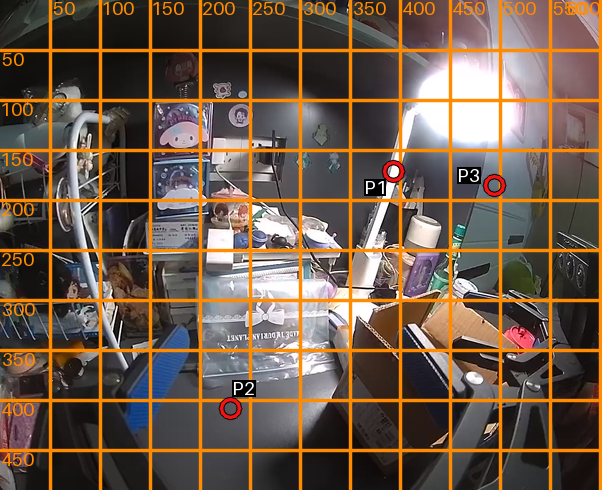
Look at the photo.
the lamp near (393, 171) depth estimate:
43.9 centimetres.
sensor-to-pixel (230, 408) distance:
27.9 centimetres.
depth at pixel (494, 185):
81.1 centimetres.
